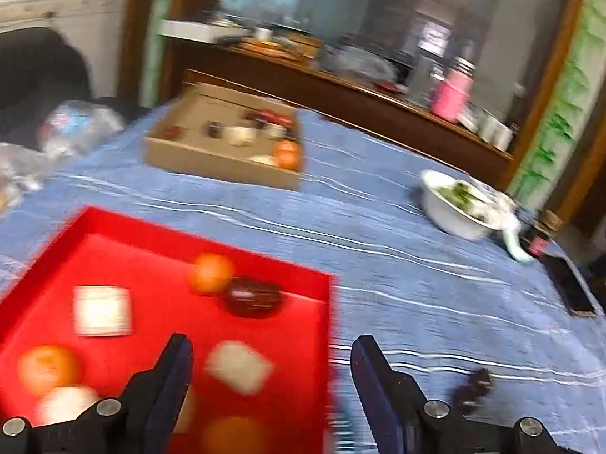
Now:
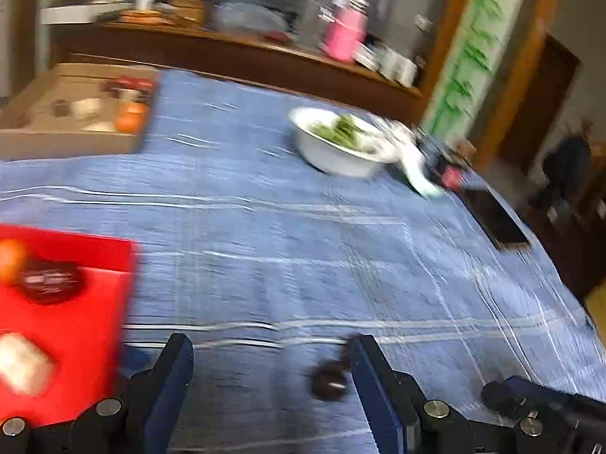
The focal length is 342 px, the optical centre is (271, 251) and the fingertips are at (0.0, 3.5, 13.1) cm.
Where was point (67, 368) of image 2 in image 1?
[276, 377]
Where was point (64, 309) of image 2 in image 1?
[266, 325]
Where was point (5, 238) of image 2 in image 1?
[206, 251]
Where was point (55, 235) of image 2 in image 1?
[254, 257]
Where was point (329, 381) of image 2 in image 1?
[463, 400]
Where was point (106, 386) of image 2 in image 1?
[320, 396]
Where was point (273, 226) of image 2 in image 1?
[416, 276]
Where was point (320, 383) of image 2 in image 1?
[457, 401]
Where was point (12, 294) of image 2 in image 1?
[209, 303]
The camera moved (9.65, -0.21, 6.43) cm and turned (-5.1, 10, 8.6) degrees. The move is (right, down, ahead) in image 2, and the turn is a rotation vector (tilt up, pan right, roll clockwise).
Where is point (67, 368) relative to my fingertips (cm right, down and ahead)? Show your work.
Same point in image 1: (276, 377)
Lens distortion: too large to triangulate
Estimated depth ≈ 17.2 cm
Right of the camera ≈ -12.4 cm
Down from the camera ≈ 7.2 cm
From the fingertips = (right, down, depth) - fingertips = (-12.4, 7.2, 17.2) - (0.0, 3.5, 13.1) = (-12.4, 3.7, 4.1) cm
Between the fingers? no
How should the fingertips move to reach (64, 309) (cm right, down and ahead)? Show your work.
Same point in image 1: (266, 325)
Lens distortion: too large to triangulate
Estimated depth ≈ 20.0 cm
Right of the camera ≈ -14.1 cm
Down from the camera ≈ 4.0 cm
From the fingertips = (right, down, depth) - fingertips = (-14.1, 4.0, 20.0) - (0.0, 3.5, 13.1) = (-14.1, 0.5, 6.9) cm
Between the fingers? no
